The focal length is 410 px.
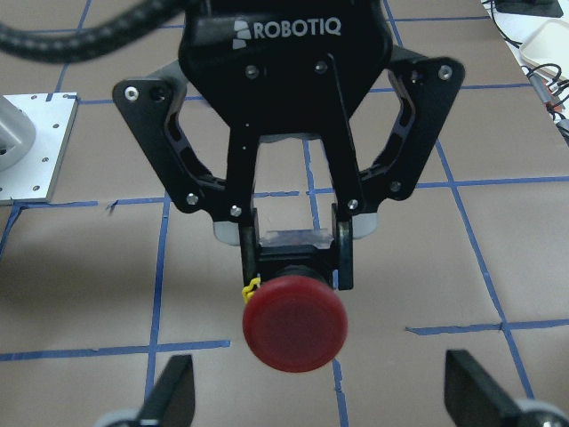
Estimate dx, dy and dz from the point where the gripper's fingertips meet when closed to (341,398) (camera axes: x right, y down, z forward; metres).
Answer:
(0.057, 0.173, 0.354)

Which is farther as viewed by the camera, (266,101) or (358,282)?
(358,282)

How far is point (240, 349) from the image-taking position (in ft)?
1.790

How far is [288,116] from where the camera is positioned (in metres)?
0.188

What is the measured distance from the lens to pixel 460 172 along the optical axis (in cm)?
71.2

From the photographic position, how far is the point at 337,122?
18.7 centimetres

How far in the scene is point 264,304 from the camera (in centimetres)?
20.4

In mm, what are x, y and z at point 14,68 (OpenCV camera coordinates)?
(-564, -302, 853)

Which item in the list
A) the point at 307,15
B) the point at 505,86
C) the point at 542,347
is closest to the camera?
the point at 307,15

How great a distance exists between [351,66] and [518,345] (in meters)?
0.527

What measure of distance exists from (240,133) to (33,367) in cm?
51.3

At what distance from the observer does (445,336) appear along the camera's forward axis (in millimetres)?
556

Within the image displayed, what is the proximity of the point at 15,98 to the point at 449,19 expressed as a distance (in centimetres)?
94.4

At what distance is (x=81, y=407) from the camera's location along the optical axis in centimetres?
50.5

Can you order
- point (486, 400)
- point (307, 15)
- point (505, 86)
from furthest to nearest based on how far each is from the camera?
point (505, 86)
point (307, 15)
point (486, 400)

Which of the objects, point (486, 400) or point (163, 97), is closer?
point (486, 400)

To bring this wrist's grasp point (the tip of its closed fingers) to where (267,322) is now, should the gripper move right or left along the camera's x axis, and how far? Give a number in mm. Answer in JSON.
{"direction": "left", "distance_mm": 21}

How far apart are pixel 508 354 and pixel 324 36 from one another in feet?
1.749

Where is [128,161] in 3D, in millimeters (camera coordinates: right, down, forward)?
(-274, -91, 719)

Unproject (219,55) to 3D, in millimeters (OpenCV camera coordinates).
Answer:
(-28, -67, 175)

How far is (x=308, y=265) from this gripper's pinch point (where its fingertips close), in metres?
0.076

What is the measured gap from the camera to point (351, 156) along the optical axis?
0.646 feet

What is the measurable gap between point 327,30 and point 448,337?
49.9 cm

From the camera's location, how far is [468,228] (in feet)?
2.135

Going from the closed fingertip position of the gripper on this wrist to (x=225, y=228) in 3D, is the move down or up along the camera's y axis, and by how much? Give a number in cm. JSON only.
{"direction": "up", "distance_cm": 5.0}

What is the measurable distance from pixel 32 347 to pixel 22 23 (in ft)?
2.573

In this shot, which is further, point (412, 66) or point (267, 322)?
point (267, 322)
